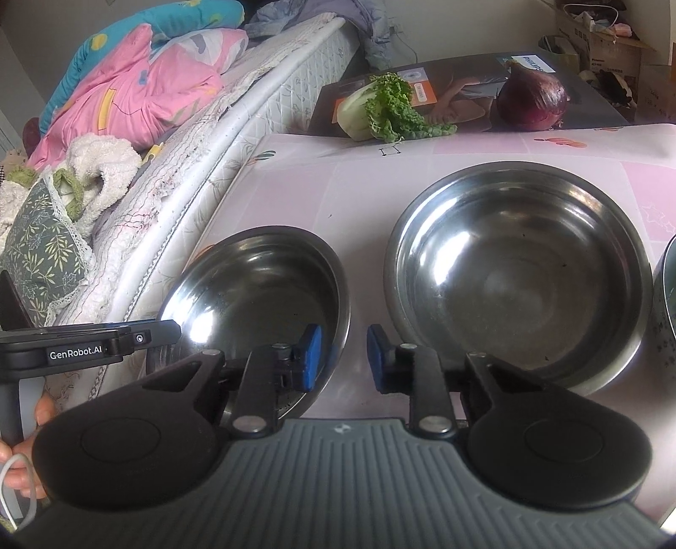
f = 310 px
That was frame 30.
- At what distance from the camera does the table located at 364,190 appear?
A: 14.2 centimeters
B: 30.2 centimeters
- B: 30.2 centimeters
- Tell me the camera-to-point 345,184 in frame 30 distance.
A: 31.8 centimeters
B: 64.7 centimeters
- A: 31.8 centimeters
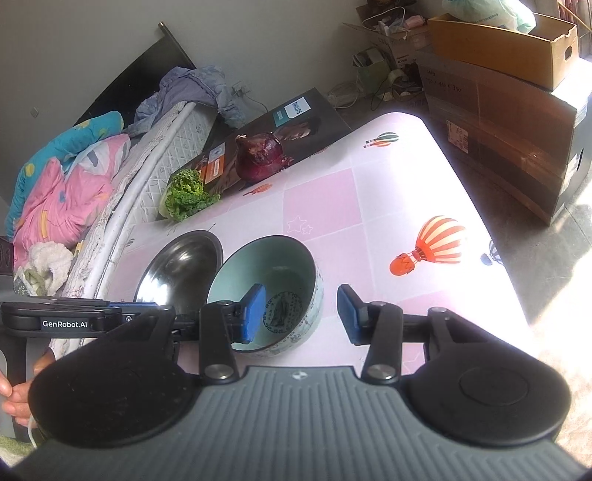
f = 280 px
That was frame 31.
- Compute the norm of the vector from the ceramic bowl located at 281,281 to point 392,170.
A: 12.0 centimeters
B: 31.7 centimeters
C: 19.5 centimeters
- C: 19.5 centimeters
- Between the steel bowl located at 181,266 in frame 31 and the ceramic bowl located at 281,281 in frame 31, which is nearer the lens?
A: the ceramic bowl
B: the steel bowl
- A: the ceramic bowl
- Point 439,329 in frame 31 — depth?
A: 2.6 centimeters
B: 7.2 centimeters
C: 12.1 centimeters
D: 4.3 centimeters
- B: 7.2 centimeters
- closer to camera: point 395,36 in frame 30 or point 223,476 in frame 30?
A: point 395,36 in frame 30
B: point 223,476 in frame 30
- B: point 223,476 in frame 30
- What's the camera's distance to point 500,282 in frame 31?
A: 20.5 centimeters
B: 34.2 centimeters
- A: 20.5 centimeters
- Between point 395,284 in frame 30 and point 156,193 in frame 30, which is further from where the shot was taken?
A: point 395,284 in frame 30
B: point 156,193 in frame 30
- B: point 156,193 in frame 30
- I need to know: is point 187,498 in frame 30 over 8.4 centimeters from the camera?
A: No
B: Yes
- A: No
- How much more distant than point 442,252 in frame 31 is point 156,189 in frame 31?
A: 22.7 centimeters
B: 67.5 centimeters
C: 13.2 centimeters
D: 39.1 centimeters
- B: 67.5 centimeters
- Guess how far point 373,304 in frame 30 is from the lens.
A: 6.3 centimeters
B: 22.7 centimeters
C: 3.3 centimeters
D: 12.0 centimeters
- B: 22.7 centimeters
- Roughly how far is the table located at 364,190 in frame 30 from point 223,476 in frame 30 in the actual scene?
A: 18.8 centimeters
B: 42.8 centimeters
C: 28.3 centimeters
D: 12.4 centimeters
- C: 28.3 centimeters
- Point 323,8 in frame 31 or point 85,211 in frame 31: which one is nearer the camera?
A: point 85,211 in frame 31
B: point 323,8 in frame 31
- A: point 85,211 in frame 31
